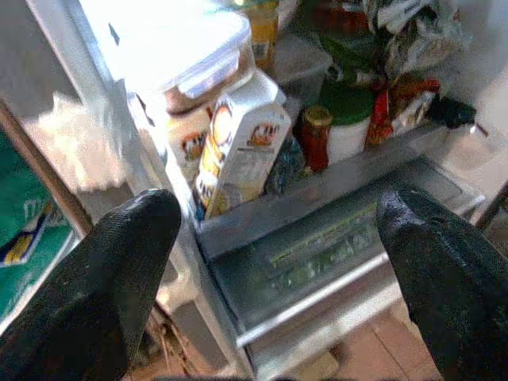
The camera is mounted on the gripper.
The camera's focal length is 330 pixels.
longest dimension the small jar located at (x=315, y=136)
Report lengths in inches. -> 3.7
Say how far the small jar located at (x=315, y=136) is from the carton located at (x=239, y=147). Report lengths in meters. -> 0.123
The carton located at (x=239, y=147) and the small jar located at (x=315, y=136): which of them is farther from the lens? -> small jar
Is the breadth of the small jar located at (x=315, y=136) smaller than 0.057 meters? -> Yes.
